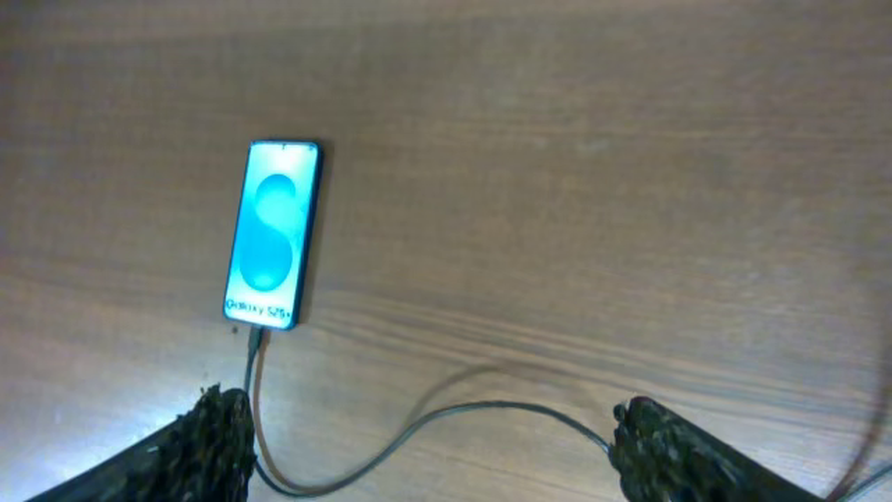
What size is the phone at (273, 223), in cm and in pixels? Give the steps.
True size ~ 15.9 cm
Endpoints: (258, 324), (287, 141)
Size in the image = sqrt((287 - 258)**2 + (324 - 141)**2) = 185 px
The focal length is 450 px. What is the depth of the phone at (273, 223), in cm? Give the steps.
Distance from the camera = focal length * true size / size in the image = 450 * 15.9 / 185 = 38.7 cm
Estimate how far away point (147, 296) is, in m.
0.432
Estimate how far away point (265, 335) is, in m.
0.388
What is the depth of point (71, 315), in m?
0.459
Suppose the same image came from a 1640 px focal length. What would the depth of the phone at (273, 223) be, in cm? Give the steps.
Distance from the camera = focal length * true size / size in the image = 1640 * 15.9 / 185 = 141.0 cm
